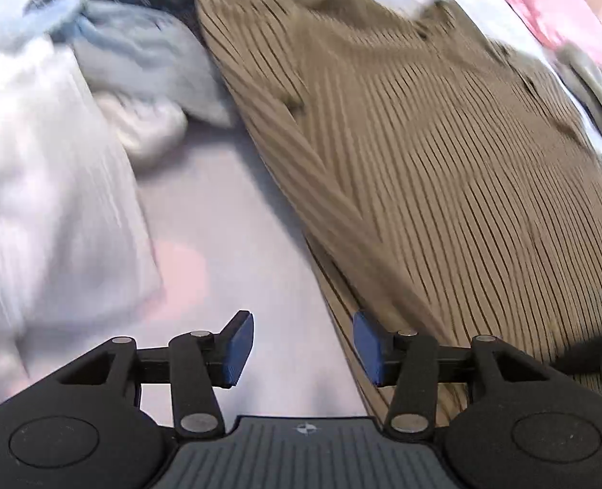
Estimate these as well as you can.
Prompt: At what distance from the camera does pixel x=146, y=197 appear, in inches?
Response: 11.5

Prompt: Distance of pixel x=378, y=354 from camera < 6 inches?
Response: yes

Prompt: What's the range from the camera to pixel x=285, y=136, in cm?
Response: 26.6

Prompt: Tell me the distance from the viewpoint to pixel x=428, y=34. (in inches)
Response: 18.2

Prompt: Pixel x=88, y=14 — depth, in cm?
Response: 25.9

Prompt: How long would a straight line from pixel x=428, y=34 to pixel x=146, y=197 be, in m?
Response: 0.470

